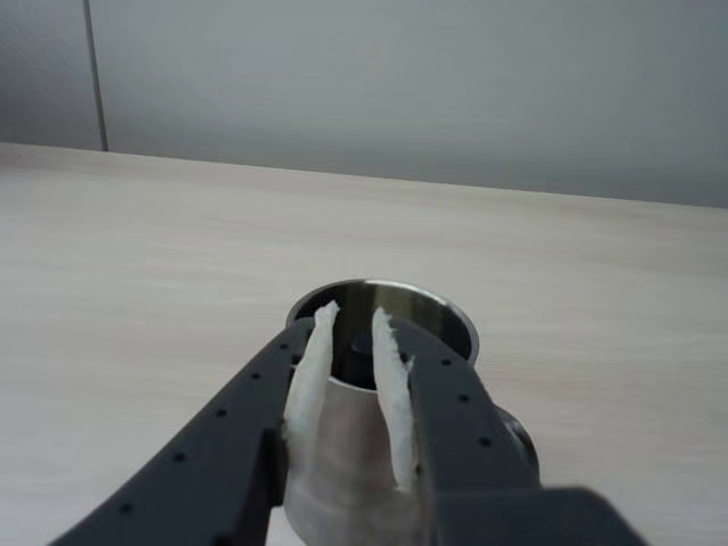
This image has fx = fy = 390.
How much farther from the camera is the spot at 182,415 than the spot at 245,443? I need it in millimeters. 193 millimeters
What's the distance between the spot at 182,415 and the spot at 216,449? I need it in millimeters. 216 millimeters
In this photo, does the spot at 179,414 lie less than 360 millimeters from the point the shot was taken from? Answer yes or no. yes
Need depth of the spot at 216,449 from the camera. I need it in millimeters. 72 millimeters
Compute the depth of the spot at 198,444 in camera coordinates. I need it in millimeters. 73 millimeters
